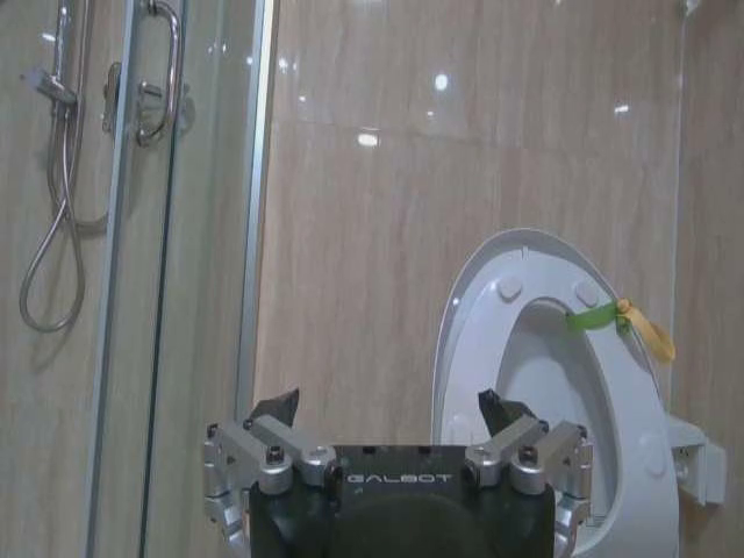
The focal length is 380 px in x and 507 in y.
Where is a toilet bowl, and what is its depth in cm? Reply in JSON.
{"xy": [507, 342], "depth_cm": 62.3}
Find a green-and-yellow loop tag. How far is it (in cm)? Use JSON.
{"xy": [621, 313], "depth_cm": 60.4}
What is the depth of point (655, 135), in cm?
96.4
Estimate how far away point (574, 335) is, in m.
0.64
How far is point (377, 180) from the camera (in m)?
0.96
